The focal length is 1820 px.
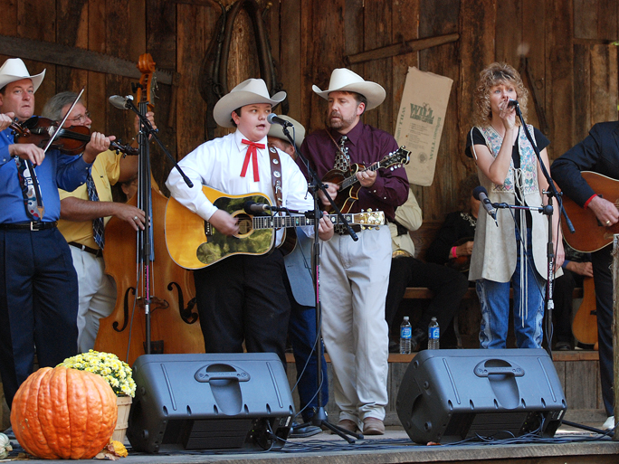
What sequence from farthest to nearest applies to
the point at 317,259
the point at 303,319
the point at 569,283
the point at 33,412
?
the point at 569,283 → the point at 303,319 → the point at 317,259 → the point at 33,412

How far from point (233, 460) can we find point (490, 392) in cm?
140

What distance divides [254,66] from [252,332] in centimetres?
455

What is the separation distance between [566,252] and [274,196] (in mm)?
4311

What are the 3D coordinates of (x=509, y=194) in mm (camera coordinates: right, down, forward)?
(1073, -203, 9746)

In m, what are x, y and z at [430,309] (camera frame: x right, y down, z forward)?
(0.83, 0.54, 12.55)

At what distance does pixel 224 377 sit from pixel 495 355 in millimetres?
1277

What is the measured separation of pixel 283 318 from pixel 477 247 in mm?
1330

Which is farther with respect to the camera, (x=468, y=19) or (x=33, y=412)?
(x=468, y=19)

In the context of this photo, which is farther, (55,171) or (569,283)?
(569,283)

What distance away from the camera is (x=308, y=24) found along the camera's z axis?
548 inches

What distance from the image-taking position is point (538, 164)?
32.8ft

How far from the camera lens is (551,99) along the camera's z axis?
14.2 meters

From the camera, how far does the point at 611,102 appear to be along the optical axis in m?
14.3

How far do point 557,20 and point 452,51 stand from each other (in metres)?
0.87

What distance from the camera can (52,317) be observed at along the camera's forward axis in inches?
364

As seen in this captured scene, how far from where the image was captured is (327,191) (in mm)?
8882

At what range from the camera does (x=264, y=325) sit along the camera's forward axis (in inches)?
358

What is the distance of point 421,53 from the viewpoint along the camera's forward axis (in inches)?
555

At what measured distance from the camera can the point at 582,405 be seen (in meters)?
12.0

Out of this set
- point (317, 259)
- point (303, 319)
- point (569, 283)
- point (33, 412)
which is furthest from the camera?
point (569, 283)

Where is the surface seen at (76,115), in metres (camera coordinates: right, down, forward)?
(-1.37, -0.68, 10.71)

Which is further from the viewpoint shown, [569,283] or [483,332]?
[569,283]
